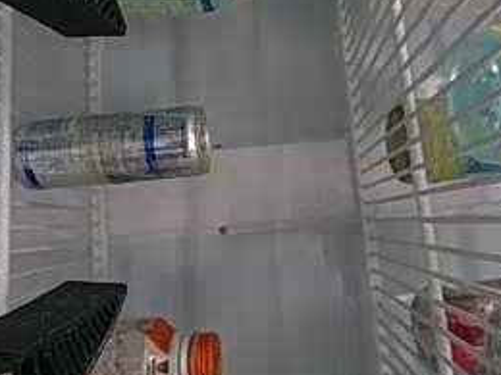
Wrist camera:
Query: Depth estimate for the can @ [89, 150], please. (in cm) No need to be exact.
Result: 29 centimeters
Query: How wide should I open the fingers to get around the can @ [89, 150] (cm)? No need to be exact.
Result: 5 centimeters
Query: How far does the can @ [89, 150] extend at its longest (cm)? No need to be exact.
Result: 13 centimeters
